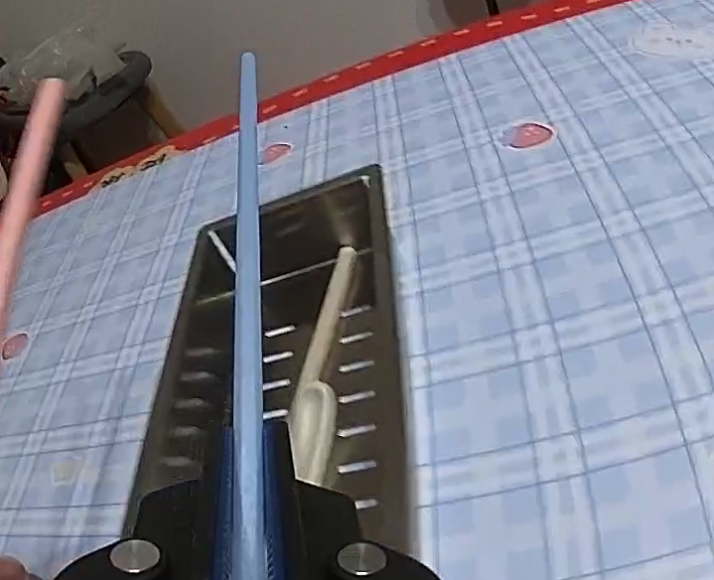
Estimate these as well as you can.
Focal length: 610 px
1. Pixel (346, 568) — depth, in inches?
3.1 inches from the camera.
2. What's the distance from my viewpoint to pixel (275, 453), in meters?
The camera is 0.108 meters from pixel (275, 453).
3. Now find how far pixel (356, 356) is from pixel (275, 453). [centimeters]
~14.7 centimeters
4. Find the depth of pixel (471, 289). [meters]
About 0.258 meters.
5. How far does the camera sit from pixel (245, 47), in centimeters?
Around 115.9 centimeters.
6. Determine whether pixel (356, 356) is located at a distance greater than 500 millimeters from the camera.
No
